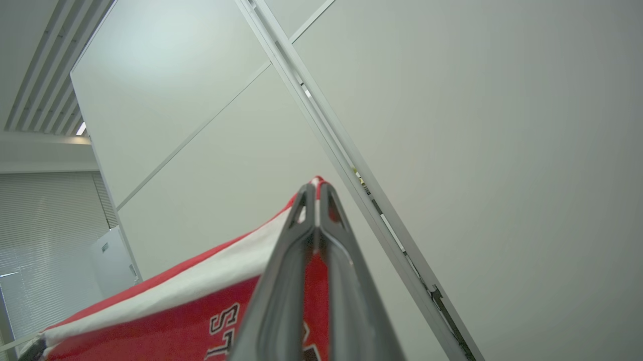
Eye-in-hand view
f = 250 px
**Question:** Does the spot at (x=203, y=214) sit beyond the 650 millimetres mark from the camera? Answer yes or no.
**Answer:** Yes

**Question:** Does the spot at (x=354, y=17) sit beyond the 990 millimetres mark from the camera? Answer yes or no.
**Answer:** No

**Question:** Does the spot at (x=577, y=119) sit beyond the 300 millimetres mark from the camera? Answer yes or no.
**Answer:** Yes

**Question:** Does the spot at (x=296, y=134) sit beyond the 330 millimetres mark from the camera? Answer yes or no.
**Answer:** Yes

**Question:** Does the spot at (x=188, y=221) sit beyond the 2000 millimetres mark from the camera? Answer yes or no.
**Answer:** No

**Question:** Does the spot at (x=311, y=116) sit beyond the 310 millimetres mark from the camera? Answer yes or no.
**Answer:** Yes

